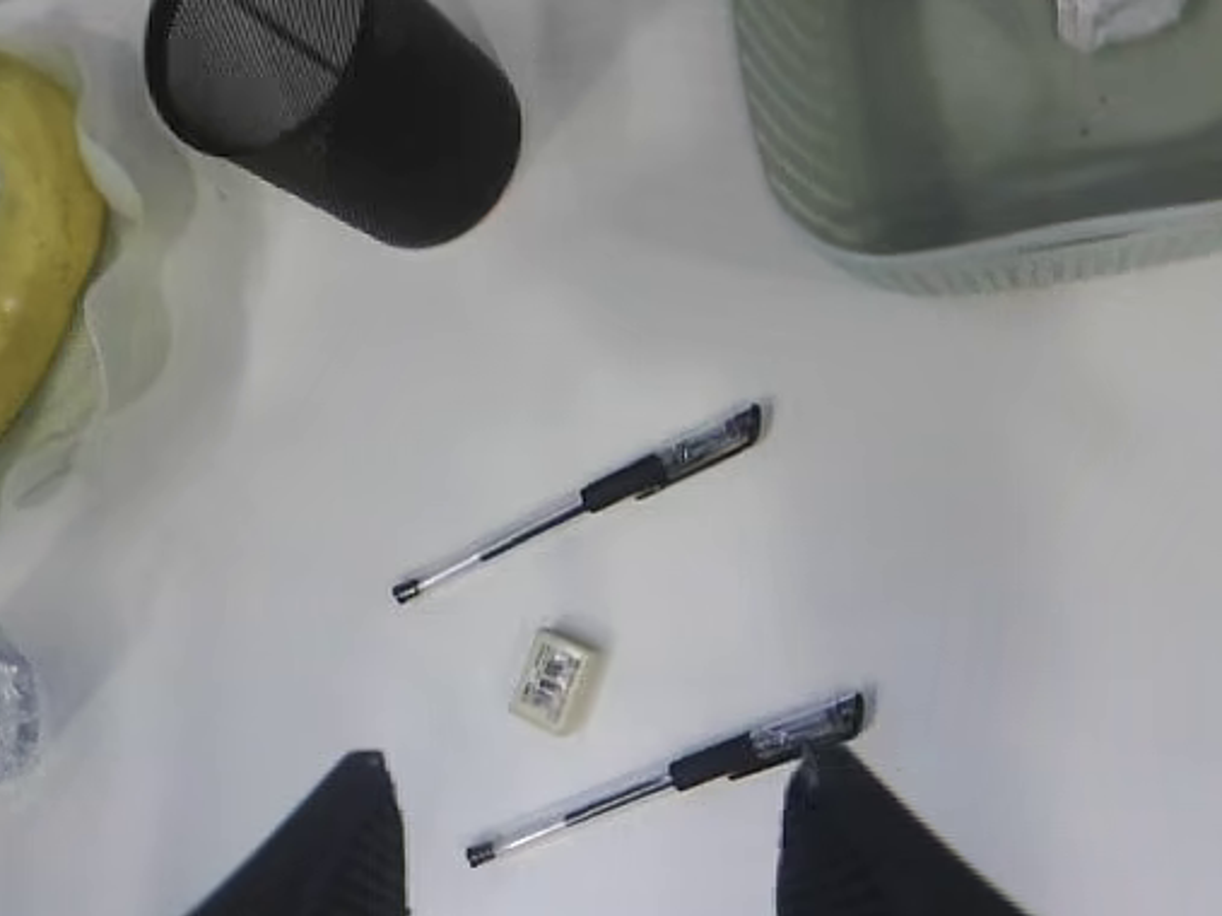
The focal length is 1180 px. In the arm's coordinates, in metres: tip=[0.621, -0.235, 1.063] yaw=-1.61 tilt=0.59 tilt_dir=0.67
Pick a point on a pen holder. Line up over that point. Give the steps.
Pen holder: pixel (338, 109)
Where the gripper would land: (911, 619)
Offset right in the image ~ -0.152 m
Offset up in the image ~ 0.152 m
Image right, in the arm's axes = (cos(yaw), sin(yaw)) = (cos(-1.61), sin(-1.61)) = (-0.039, -0.999)
Image up, in the arm's axes = (-sin(yaw), cos(yaw)) = (0.999, -0.039)
Move = offset right * image right + offset up * image up = -0.152 * (-0.039, -0.999) + 0.152 * (0.999, -0.039) = (0.158, 0.146) m
New position = tip + move = (0.621, -0.235) + (0.158, 0.146) = (0.779, -0.089) m
Length of the move = sqrt(0.158**2 + 0.146**2) = 0.215 m
Lined up before the move (within 0.02 m)? 0.215 >= 0.02, so no
